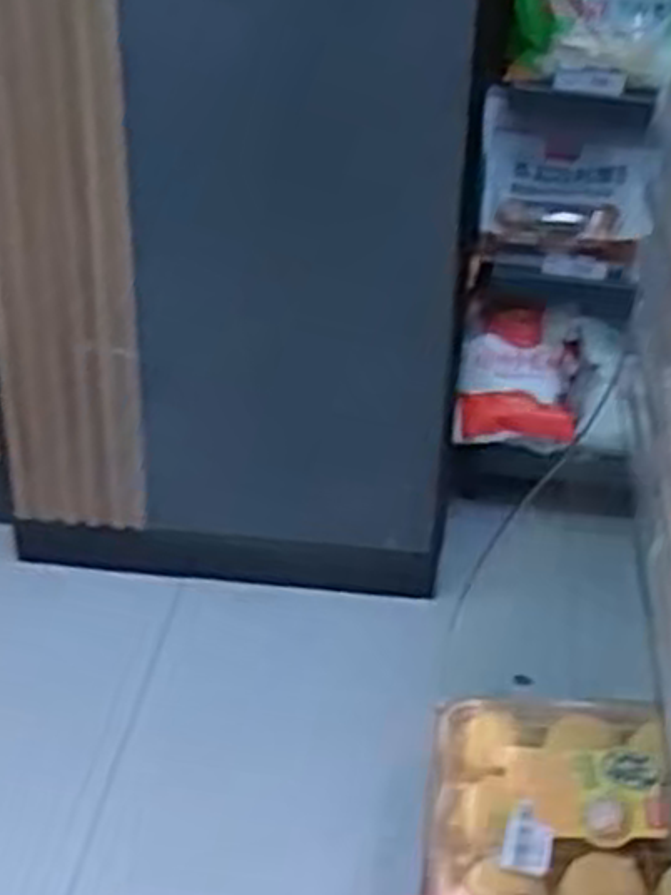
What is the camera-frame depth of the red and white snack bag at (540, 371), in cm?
198.9
